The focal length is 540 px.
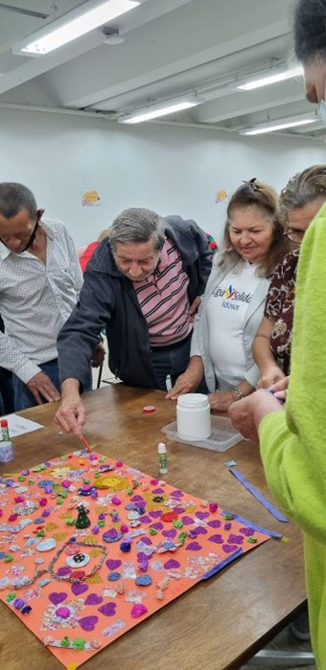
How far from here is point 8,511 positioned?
1.17 metres

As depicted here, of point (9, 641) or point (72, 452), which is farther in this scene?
point (72, 452)

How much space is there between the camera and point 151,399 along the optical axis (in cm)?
187

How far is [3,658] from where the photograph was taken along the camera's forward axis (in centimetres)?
78

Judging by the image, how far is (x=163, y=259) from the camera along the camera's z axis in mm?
2027

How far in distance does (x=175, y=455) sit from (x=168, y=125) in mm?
7448

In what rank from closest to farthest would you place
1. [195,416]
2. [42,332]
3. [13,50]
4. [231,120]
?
[195,416]
[42,332]
[13,50]
[231,120]

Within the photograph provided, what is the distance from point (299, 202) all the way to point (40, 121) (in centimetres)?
561

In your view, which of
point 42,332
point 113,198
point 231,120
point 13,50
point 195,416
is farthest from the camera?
point 231,120

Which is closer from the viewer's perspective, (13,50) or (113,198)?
(13,50)

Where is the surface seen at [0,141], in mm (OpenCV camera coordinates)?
(-1824, -2180, 6066)

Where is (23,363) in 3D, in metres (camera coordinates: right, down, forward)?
(-0.55, 0.11, 2.14)

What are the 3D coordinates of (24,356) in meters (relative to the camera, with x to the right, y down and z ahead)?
(-0.56, 0.09, 2.17)

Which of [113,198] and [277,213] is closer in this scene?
[277,213]

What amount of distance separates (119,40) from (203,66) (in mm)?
1760

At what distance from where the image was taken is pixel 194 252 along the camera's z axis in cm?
215

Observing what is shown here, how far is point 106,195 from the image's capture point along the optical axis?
23.9 ft

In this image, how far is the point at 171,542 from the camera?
3.32ft

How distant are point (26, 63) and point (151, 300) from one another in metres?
3.71

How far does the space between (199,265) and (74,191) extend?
5025 millimetres

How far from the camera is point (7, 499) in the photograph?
1220 millimetres

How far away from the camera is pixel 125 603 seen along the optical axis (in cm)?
87

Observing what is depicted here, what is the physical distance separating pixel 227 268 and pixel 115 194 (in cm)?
576
